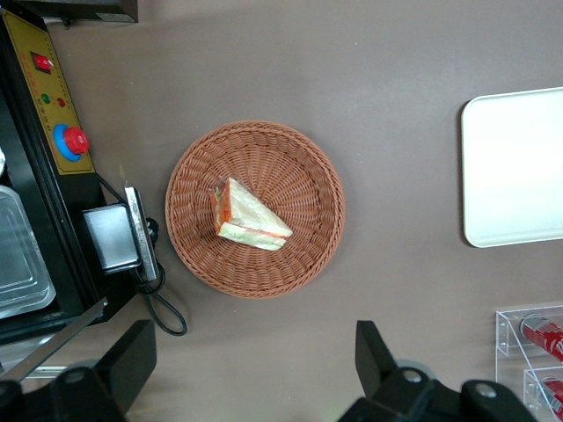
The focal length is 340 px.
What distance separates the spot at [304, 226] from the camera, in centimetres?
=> Around 60.2 centimetres
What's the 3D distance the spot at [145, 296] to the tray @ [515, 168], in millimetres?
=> Around 706 millimetres
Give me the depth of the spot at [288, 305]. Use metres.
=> Around 0.642 metres
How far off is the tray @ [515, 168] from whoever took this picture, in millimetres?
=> Around 597 millimetres
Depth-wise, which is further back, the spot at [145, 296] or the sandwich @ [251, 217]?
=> The spot at [145, 296]
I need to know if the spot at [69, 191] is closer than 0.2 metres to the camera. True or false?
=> False
